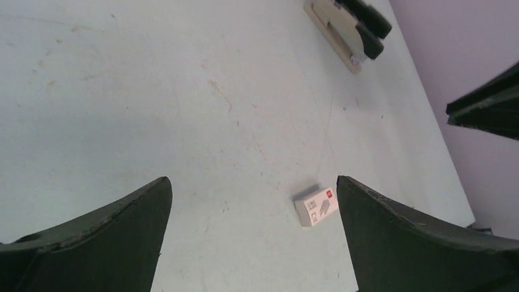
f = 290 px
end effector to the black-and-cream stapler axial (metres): 0.375
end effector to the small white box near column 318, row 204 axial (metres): 0.078
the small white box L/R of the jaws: right
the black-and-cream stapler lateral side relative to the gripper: right
